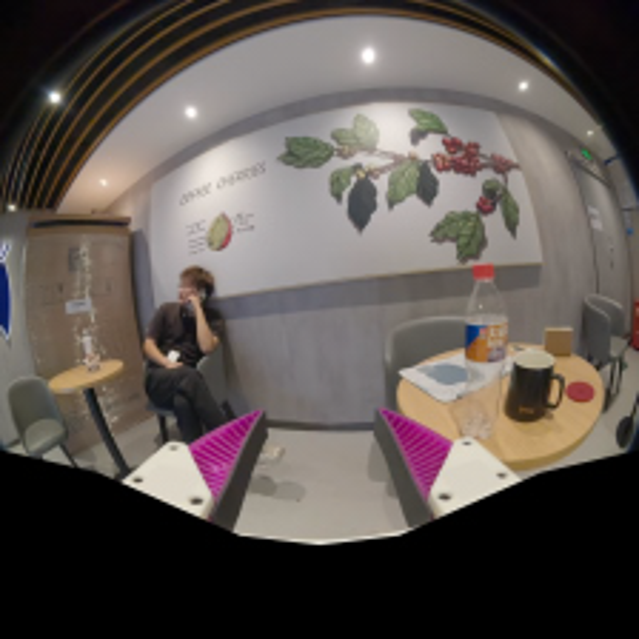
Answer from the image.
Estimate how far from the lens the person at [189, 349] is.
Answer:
about 1.42 meters
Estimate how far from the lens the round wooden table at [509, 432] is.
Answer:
about 0.26 meters
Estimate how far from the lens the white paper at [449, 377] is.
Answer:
about 0.50 meters
